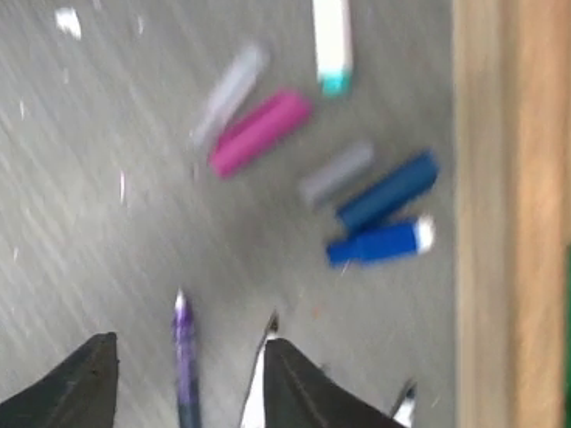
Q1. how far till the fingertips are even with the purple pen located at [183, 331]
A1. 6 centimetres

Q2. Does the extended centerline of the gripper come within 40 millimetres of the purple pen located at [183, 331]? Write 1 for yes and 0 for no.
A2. 0

